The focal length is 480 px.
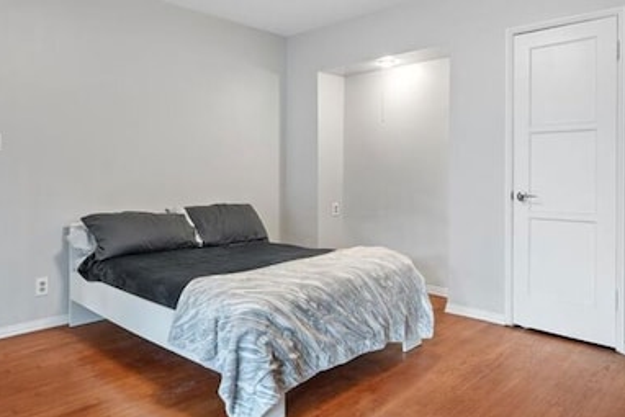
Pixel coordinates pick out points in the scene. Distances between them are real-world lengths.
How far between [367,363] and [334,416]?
66 centimetres

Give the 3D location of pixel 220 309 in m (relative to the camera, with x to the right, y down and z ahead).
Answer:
(-0.43, 0.45, 2.24)

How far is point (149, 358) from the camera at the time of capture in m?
2.95

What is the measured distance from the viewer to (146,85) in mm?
3884

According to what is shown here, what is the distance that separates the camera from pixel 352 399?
2.48 meters

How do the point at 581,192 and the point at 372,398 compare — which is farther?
the point at 581,192

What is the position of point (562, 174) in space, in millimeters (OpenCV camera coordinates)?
(1653, -240, 3263)

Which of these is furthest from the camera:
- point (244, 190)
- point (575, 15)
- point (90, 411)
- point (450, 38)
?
point (244, 190)

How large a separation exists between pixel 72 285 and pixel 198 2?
2.48 m

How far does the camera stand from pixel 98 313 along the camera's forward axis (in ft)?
10.5

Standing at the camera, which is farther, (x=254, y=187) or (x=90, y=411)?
(x=254, y=187)

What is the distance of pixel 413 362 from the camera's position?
2953 millimetres

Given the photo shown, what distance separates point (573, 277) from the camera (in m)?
3.28

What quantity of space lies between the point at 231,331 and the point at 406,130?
10.2 ft

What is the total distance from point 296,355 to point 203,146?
8.54 ft

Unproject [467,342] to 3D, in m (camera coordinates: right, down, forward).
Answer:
(1.00, 0.86, 3.27)

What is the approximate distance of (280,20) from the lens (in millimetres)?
4479

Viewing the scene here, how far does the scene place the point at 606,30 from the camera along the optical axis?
3.01 m

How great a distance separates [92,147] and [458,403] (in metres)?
2.98

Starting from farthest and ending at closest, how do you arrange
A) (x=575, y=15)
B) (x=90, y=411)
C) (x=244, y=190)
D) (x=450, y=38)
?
(x=244, y=190)
(x=450, y=38)
(x=575, y=15)
(x=90, y=411)

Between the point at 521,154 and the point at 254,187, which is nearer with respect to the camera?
the point at 521,154

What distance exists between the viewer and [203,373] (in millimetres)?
2741

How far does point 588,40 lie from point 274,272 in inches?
97.7
